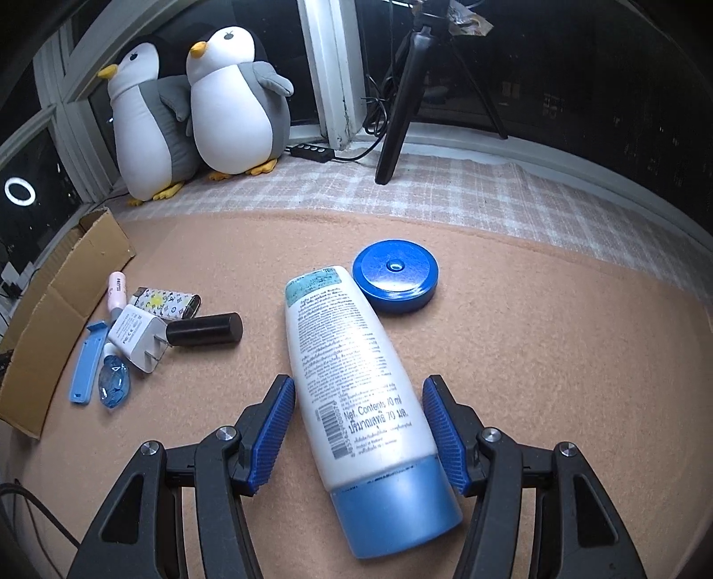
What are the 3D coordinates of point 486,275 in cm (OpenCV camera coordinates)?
(8.2, -2.2, 16.2)

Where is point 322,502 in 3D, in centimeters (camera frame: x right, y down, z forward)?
(-1.5, 8.4, 9.8)

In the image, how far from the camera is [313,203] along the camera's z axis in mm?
232

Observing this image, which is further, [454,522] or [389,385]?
[389,385]

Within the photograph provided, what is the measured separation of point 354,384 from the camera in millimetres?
98

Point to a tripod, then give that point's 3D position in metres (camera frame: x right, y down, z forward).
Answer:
(397, 120), at (0.035, -0.169, 0.203)

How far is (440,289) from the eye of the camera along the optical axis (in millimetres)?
159

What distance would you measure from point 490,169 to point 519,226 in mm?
108

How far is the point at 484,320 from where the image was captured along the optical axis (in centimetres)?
14.3

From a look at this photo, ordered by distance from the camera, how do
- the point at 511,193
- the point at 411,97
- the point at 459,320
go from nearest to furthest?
the point at 459,320
the point at 411,97
the point at 511,193

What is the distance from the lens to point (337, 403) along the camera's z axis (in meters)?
0.10

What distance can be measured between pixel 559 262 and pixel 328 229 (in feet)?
0.59

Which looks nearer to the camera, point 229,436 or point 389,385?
point 229,436

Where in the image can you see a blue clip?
(87, 361)

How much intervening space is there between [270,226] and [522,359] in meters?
0.21

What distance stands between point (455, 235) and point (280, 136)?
24.1 cm

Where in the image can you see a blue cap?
[397,508]

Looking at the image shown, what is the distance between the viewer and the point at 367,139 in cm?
30.8

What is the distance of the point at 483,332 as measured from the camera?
140 millimetres

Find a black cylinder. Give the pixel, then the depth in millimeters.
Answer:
(205, 330), 143 millimeters

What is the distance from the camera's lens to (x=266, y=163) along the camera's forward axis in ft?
0.96

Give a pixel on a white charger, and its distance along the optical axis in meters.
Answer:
(134, 334), 0.135 meters

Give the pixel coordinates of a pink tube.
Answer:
[117, 294]
